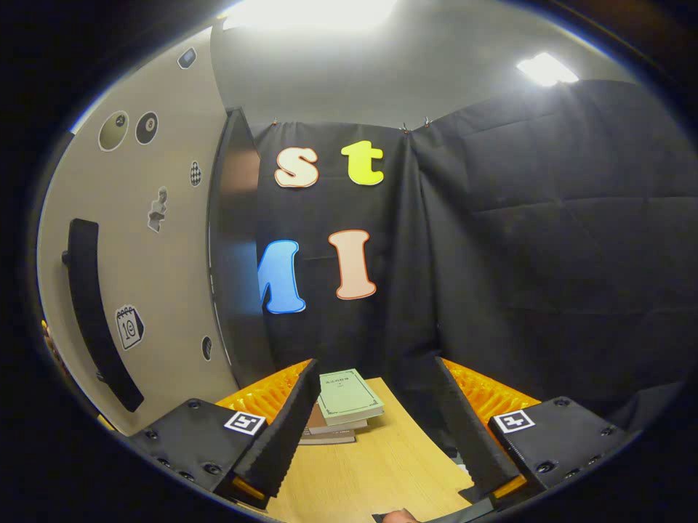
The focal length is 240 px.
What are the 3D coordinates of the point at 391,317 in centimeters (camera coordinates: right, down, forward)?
(17.3, 26.6, 92.5)

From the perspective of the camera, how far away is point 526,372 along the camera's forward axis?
0.508 metres

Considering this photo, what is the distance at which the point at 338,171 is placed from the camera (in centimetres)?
93.1

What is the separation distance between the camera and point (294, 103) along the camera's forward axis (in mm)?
1003

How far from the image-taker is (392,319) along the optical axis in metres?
0.923

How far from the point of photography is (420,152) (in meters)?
0.945

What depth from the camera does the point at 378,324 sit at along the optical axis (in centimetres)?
92.5

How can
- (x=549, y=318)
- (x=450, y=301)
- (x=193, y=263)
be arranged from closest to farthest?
(x=193, y=263)
(x=549, y=318)
(x=450, y=301)

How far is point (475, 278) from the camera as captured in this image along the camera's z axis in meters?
0.718

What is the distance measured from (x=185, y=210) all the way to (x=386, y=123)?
1219mm

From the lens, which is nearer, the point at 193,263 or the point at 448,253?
the point at 193,263

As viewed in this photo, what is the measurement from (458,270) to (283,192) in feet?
2.439

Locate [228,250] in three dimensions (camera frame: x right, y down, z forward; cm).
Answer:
(-24.5, -2.7, 42.7)

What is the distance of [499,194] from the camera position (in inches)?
24.44

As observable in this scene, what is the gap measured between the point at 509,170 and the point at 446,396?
0.799 metres

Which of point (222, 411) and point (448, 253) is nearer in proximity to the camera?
point (222, 411)

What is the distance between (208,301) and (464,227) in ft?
2.634

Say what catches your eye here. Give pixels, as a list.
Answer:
- bench (381, 472)
